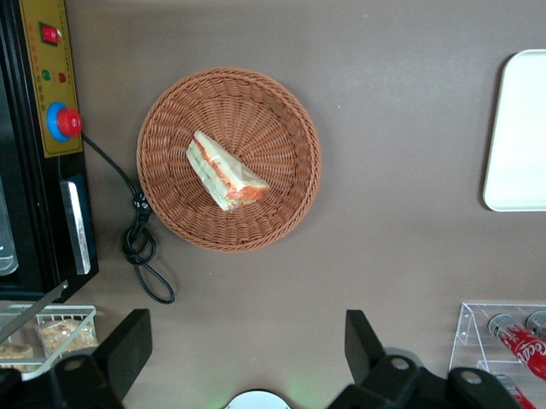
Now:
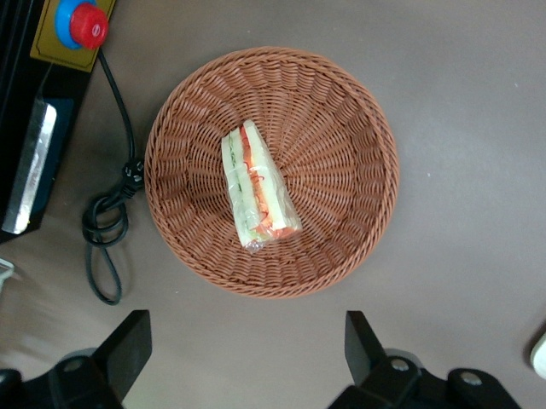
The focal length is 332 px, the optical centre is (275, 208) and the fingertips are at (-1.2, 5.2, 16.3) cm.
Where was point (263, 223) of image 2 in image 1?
[230, 190]
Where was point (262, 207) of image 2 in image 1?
[225, 181]
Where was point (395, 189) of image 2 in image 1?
[313, 129]
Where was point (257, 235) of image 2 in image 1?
[230, 200]
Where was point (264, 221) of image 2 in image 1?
[230, 189]
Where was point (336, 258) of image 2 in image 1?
[300, 194]
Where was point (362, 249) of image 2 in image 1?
[312, 180]
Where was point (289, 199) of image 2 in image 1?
[249, 170]
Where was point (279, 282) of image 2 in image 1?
[271, 230]
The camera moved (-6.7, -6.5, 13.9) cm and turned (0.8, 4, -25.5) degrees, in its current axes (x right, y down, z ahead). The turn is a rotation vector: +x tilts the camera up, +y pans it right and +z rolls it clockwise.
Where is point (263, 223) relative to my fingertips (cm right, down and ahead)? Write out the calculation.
Same point in image 1: (230, 190)
Lens distortion: small
Without the rotation = (230, 190) rotated by (-0.8, -4, 25.5) degrees = (218, 171)
Parallax in y = 171 − 223 = -52 px
Pixels from centre = 171 − 208 = -37 px
Depth = (focal length × move down − pixels from centre × move ahead) / parallax = (332 × (-6.5) − (-37) × 13.9) / (-52) = (-2158 − (-514.3)) / (-52) = -1643.7 / (-52) = 31.6 cm
Right of the camera = (x − centre x) × depth / focal length = (263 − 275) × 31.6 / 332 = -1.1 cm
Down from the camera = (y − centre y) × depth / focal length = (223 − 208) × 31.6 / 332 = 1.4 cm
From the fingertips = (right, down, depth) − fingertips = (-1.1, 1.4, 31.6) − (-1.2, 5.2, 16.3) = (0.1, -3.8, 15.3) cm
Is that point where the fingertips would close? no
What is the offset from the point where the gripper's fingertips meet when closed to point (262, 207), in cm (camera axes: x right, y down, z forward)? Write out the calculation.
Same point in image 1: (225, 181)
Lens distortion: small
Without the rotation = (225, 181) rotated by (-0.8, -4, 25.5) degrees = (218, 161)
Parallax in y = 161 − 207 = -46 px
Pixels from centre = 161 − 208 = -47 px
Depth = (focal length × move down − pixels from centre × move ahead) / parallax = (332 × (-6.5) − (-47) × 13.9) / (-46) = (-2158 − (-653.3)) / (-46) = -1504.7 / (-46) = 32.7 cm
Right of the camera = (x − centre x) × depth / focal length = (262 − 275) × 32.7 / 332 = -1.3 cm
Down from the camera = (y − centre y) × depth / focal length = (207 − 208) × 32.7 / 332 = -0.1 cm
From the fingertips = (right, down, depth) − fingertips = (-1.3, -0.1, 32.7) − (-1.2, 5.2, 16.3) = (-0.1, -5.3, 16.4) cm
Is that point where the fingertips would close? no
